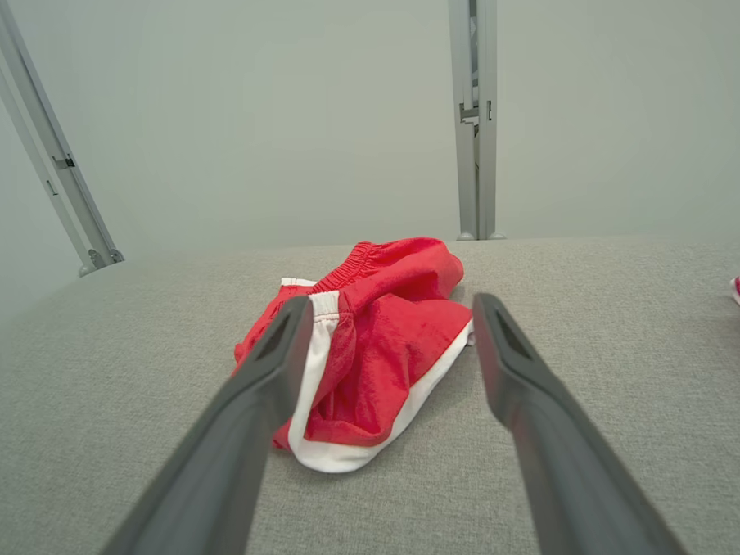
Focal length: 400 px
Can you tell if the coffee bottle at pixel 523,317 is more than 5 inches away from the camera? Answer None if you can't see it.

None

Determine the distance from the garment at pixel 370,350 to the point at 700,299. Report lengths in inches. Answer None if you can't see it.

Best guess: 11.6 inches.

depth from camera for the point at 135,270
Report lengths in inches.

The point at 135,270 sits about 23.9 inches away.

